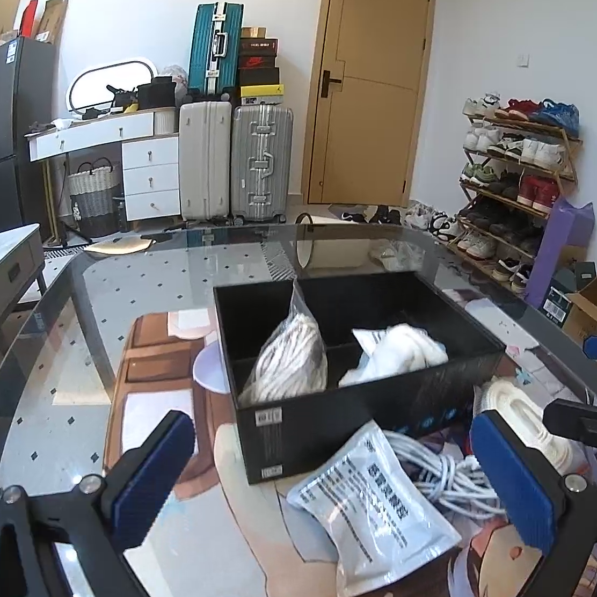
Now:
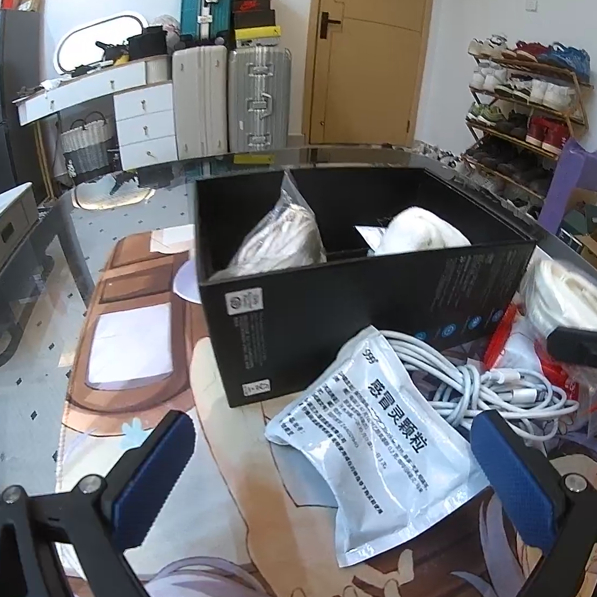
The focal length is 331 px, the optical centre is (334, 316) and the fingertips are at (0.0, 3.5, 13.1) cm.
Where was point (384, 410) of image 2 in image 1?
[378, 487]
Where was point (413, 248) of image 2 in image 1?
[399, 366]
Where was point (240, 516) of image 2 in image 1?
[260, 568]
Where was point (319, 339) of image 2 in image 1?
[325, 435]
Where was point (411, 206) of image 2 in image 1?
[400, 322]
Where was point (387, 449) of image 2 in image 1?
[379, 515]
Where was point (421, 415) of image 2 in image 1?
[405, 493]
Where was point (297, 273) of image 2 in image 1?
[308, 396]
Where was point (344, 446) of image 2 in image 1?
[346, 512]
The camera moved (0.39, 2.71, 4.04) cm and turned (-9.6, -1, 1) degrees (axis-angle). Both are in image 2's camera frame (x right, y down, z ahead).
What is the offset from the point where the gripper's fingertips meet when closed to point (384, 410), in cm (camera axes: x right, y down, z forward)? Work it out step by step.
Match in image 1: (378, 487)
Lens distortion: too large to triangulate
Estimated depth ≈ 12.2 cm
Right of the camera = (x - centre x) * depth / focal length = (384 - 334) * 12.2 / 331 = 1.8 cm
Down from the camera = (y - centre y) * depth / focal length = (410 - 316) * 12.2 / 331 = 3.5 cm
From the fingertips = (right, down, depth) - fingertips = (1.8, 3.5, 12.2) - (0.0, 3.5, 13.1) = (1.8, 0.0, -0.9) cm
Between the fingers? yes
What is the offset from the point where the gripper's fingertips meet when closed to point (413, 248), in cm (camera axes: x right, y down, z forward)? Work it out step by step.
Match in image 1: (399, 366)
Lens distortion: small
With the camera's turn undone = (399, 366) rotated by (9.6, 1, -1) degrees = (405, 309)
Parallax in y = 309 - 248 = 61 px
Pixels from centre = 309 - 316 = -7 px
Depth = (focal length * move down - pixels from centre * move ahead) / parallax = (331 * 2.71 - (-7) * 4.04) / 61 = (897.01 - (-28.28)) / 61 = 925.29 / 61 = 15.2 cm
Right of the camera ≈ 3.8 cm
Down from the camera ≈ -3.3 cm
From the fingertips = (right, down, depth) - fingertips = (3.8, -3.3, 15.2) - (0.0, 3.5, 13.1) = (3.8, -6.8, 2.1) cm
Between the fingers? no
